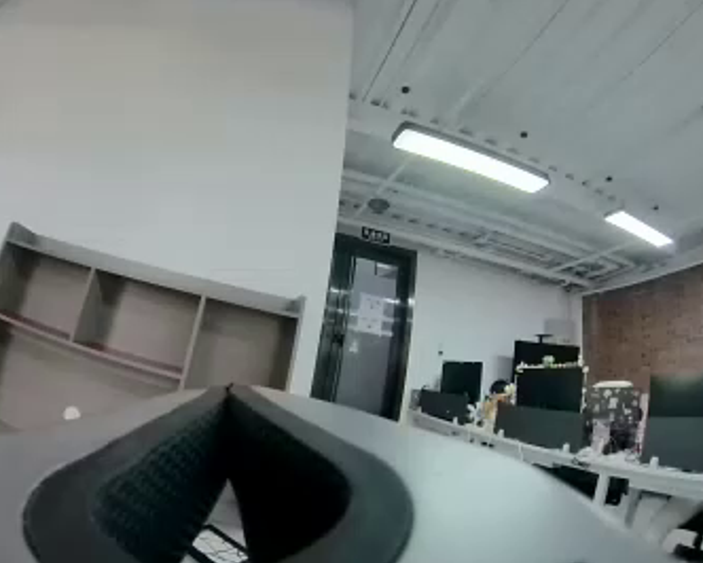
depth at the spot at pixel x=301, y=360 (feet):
3.1
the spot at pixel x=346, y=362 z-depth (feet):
12.9
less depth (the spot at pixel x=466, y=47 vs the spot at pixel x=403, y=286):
spot at pixel x=466, y=47
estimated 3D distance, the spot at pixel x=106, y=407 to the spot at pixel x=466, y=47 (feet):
8.1
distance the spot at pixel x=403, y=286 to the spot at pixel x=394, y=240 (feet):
2.2
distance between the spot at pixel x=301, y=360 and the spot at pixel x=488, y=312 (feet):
14.0
